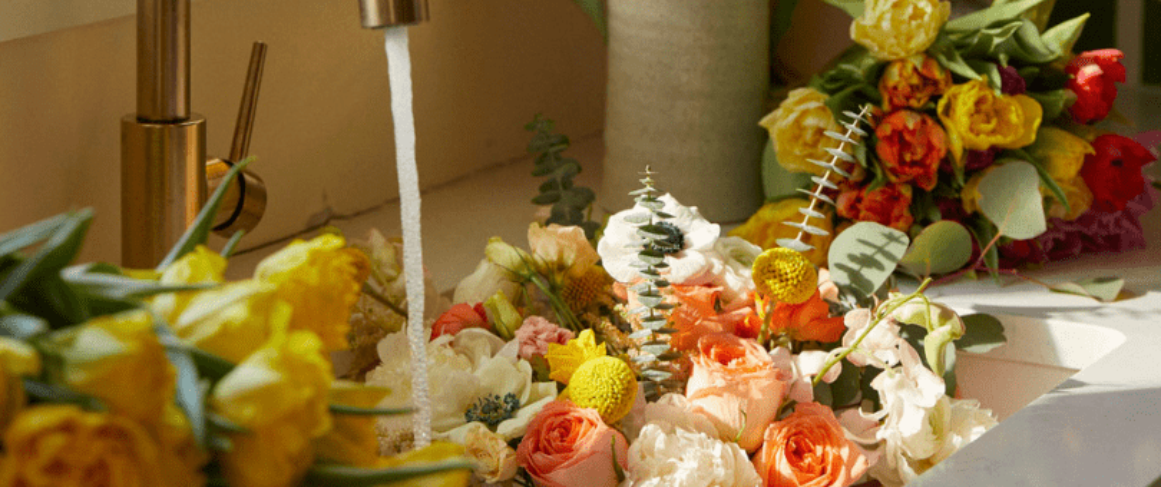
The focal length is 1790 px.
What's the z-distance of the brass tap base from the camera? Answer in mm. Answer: 1084
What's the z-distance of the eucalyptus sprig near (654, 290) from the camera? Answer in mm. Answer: 1015
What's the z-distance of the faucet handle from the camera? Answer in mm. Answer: 1166
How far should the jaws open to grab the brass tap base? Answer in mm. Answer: 52
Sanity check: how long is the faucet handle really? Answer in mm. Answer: 128
